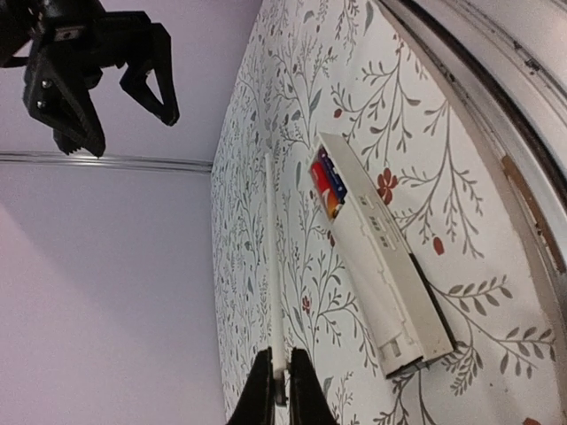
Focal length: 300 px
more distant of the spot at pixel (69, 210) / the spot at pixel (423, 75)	spot at pixel (69, 210)
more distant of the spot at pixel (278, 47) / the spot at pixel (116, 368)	spot at pixel (116, 368)
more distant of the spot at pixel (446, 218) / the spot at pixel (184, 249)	spot at pixel (184, 249)
